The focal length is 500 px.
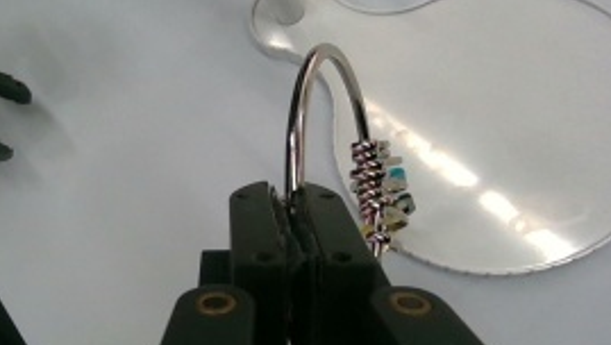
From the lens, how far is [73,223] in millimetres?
360

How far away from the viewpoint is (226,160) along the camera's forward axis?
0.339 metres

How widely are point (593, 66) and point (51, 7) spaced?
0.410m

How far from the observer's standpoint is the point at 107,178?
0.361 metres

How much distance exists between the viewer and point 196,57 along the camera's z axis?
0.366 metres

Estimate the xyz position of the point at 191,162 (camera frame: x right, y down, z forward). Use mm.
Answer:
(-81, -7, 346)

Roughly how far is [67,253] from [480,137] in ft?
0.972

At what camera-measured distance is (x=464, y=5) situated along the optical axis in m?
0.313

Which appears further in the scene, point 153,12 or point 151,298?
point 153,12

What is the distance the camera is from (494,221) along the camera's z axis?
10.87 inches

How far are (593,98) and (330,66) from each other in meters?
0.144

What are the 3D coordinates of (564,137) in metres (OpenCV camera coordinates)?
(0.134, -0.018, 0.279)

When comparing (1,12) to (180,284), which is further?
(1,12)

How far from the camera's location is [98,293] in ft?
1.113

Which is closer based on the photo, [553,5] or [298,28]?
[553,5]

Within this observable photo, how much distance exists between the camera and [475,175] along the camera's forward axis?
285mm

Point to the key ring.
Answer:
(312,116)

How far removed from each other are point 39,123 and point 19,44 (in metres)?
0.087
